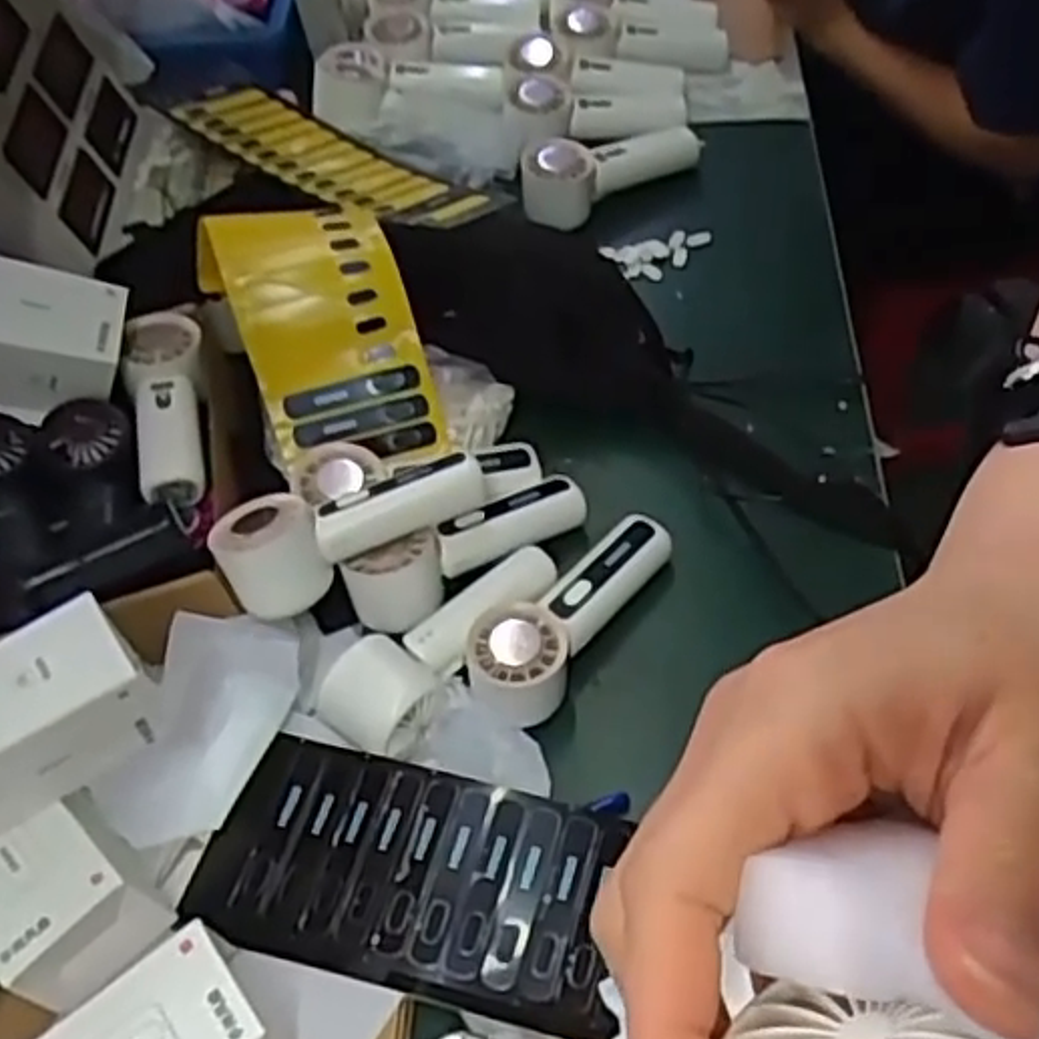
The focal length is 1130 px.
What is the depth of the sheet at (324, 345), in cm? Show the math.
Edges: (208, 216), (292, 481)
True size: about 18.4 cm
Size in the image = sqrt((292 - 208)^2 + (481 - 216)^2) = 278 px
Distance = focal length * true size / size in the image = 1130 * 18.4 / 278 = 74.8 cm
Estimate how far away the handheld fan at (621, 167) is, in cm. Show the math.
Edges: (519, 178), (699, 159)
True size: about 15.2 cm
Size in the image = sqrt((699 - 519)^2 + (178 - 159)^2) = 181 px
Distance = focal length * true size / size in the image = 1130 * 15.2 / 181 = 94.9 cm
